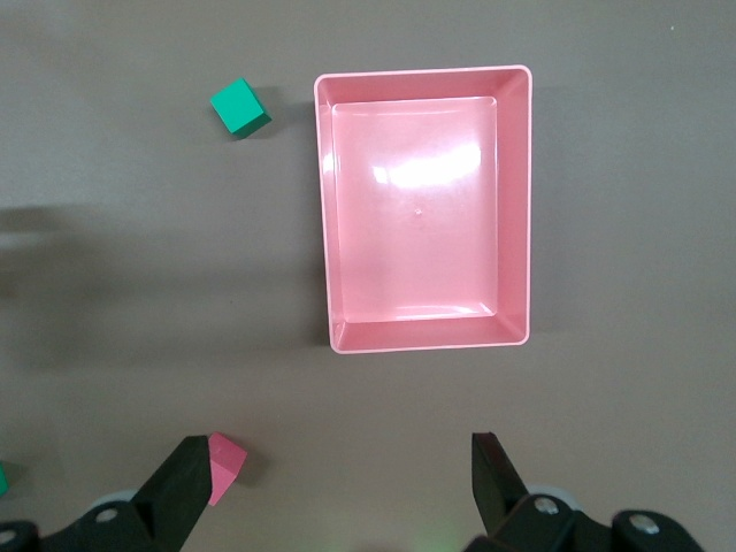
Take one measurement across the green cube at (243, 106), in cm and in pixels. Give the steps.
Real size: about 5.1 cm
Edges: (222, 121), (256, 98)
Size in the image = sqrt((256 - 222)^2 + (121 - 98)^2) = 41 px
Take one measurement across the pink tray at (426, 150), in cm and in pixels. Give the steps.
Real size: about 32.4 cm
Edges: (422, 71), (435, 348)
Size in the image = sqrt((435 - 422)^2 + (348 - 71)^2) = 277 px
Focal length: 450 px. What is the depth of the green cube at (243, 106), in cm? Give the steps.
Distance = focal length * real size / size in the image = 450 * 5.1 / 41 = 56.0 cm
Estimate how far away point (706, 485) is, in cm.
68.3
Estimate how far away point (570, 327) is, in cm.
63.8
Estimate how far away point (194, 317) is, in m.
0.634
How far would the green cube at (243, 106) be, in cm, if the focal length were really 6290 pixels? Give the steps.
Distance = focal length * real size / size in the image = 6290 * 5.1 / 41 = 782.4 cm
